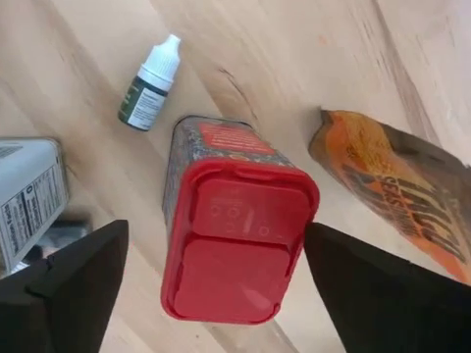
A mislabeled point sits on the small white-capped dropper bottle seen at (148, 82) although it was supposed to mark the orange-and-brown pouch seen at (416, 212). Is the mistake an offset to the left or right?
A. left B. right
A
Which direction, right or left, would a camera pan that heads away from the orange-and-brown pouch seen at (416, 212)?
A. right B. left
B
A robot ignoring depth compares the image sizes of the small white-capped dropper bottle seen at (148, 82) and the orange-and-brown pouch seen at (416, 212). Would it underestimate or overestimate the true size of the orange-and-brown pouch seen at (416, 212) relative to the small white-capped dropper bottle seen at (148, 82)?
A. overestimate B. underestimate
A
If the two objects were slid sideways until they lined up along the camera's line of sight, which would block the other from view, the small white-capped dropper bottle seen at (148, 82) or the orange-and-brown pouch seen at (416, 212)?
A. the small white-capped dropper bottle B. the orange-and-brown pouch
B
